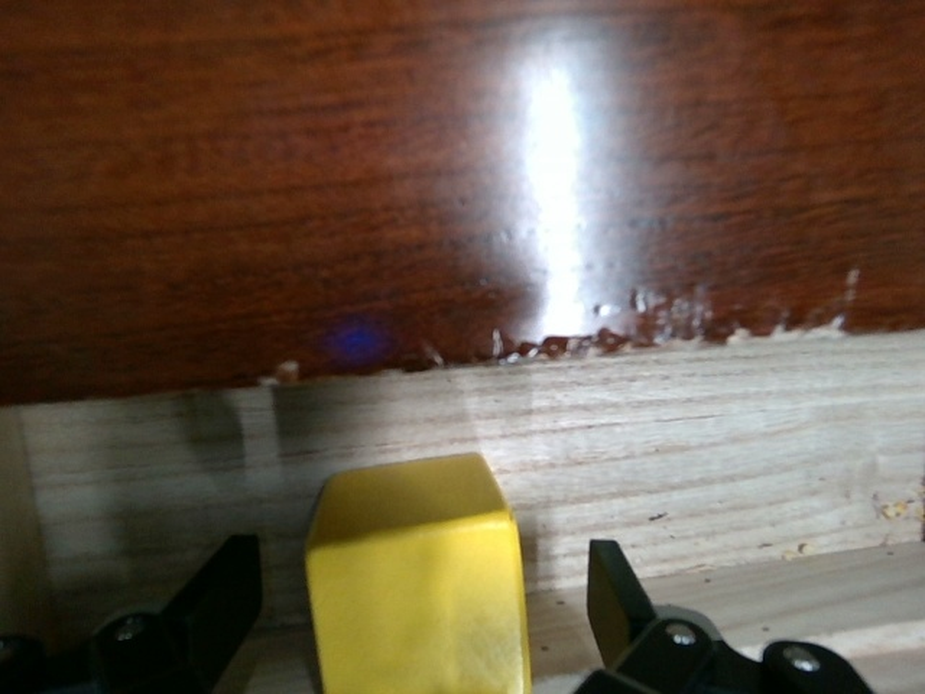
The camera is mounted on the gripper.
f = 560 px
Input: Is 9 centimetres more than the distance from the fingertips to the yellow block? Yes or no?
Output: yes
